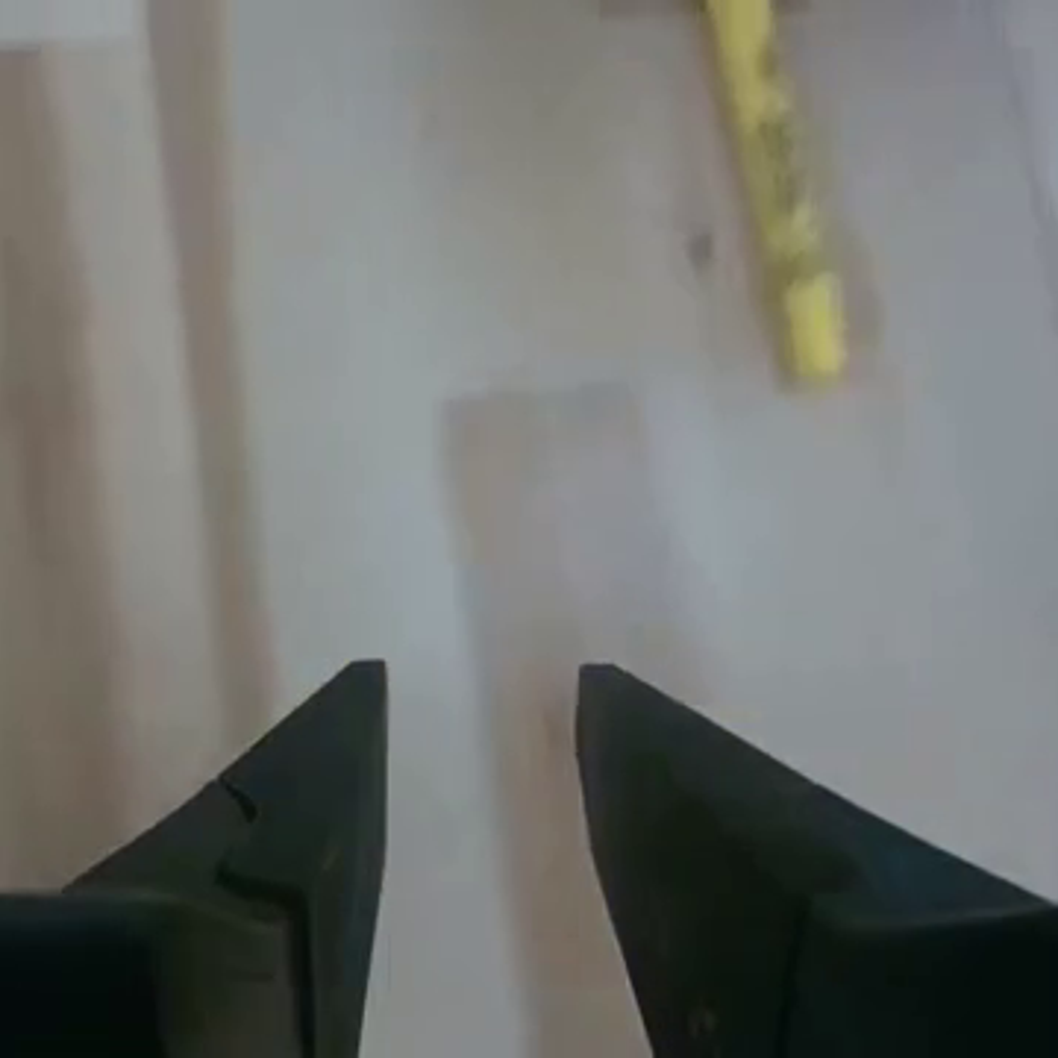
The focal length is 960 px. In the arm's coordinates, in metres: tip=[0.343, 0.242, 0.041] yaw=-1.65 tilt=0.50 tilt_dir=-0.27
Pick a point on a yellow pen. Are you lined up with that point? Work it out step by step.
Yellow pen: at (759, 104)
Spot straight below the gripper: (421, 685)
Error right in the picture ≈ 0.068 m
Error up in the picture ≈ 0.115 m
Picture right, in the arm's axes = (cos(yaw), sin(yaw)) = (cos(-1.65), sin(-1.65)) = (-0.079, -0.997)
Picture up, in the arm's axes = (-sin(yaw), cos(yaw)) = (0.997, -0.079)
Move = error right * picture right + error up * picture up = 0.068 * (-0.079, -0.997) + 0.115 * (0.997, -0.079) = (0.109, -0.077) m
Goal = tip + move = (0.343, 0.242) + (0.109, -0.077) = (0.452, 0.165) m
Length of the move = sqrt(0.109^2 + (-0.077)^2) = 0.133 m
Lined up (within 0.02 m)? 0.133 >= 0.02, so no
